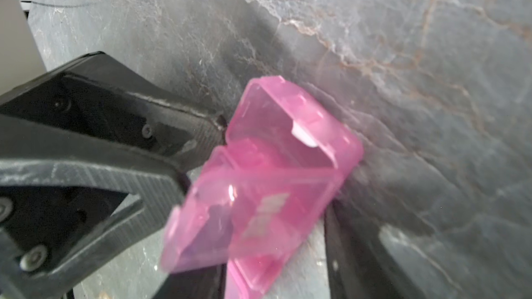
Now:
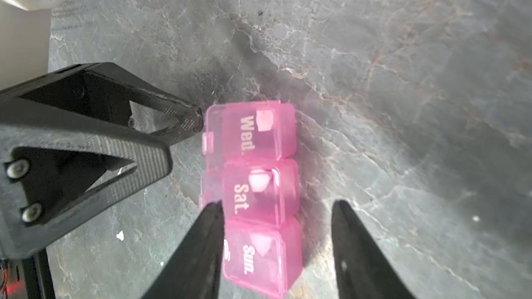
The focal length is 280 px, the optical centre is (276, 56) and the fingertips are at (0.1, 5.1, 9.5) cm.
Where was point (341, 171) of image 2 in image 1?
[377, 180]
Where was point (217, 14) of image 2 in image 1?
out of view
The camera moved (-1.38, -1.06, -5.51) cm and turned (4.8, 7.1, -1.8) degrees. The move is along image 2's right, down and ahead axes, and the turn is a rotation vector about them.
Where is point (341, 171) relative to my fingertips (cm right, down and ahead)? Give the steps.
Match in image 1: (377, 180)
Lens distortion: small
Corrected for the turn = (377, 180) rotated by (-4.8, -7.1, 1.8) degrees = (338, 207)
Shift in y = 207 - 171 = 36 px
Pixels from centre = 207 - 56 = 151 px
Depth = (focal length · move down - pixels from centre · move ahead) / shift = (280 · (-1.06) - 151 · (-5.51)) / 36 = (-296.8 - (-832.01)) / 36 = 535.21 / 36 = 14.9 cm
Right of the camera ≈ 3.5 cm
Down from the camera ≈ 5.8 cm
Offset = (right, down, depth) - fingertips = (3.5, 5.8, 14.9) - (0.1, 5.1, 9.5) = (3.4, 0.7, 5.4) cm
If I closed now, would that point be between the fingertips? no
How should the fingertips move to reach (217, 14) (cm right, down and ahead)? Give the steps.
Match in image 1: out of view, so can't triangulate
Depth ≈ 20.1 cm
Right of the camera ≈ -4.2 cm
Down from the camera ≈ -2.8 cm
Offset = (right, down, depth) - fingertips = (-4.2, -2.8, 20.1) - (0.1, 5.1, 9.5) = (-4.3, -7.9, 10.6) cm
If I closed now, would that point be between the fingertips? no
